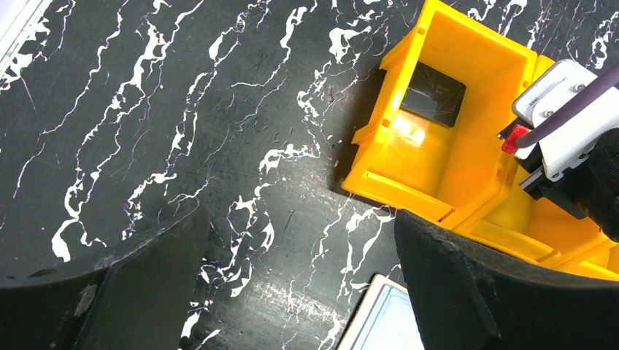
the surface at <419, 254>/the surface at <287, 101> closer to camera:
The surface at <419, 254>
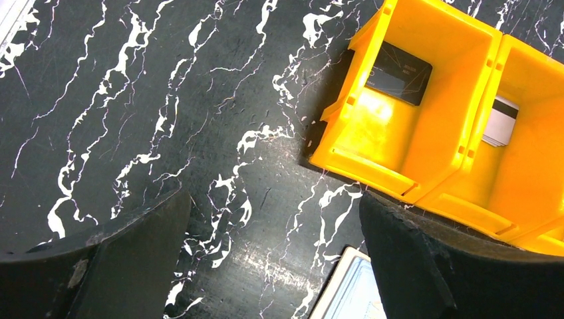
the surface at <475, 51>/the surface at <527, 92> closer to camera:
The surface at <475, 51>
